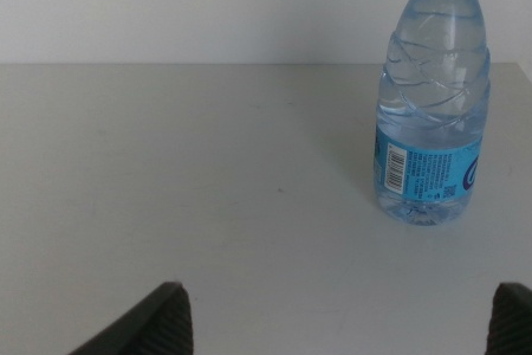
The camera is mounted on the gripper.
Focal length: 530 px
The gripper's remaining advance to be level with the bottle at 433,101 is 7.7 inches.
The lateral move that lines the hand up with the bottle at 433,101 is 2.4 inches to the right.
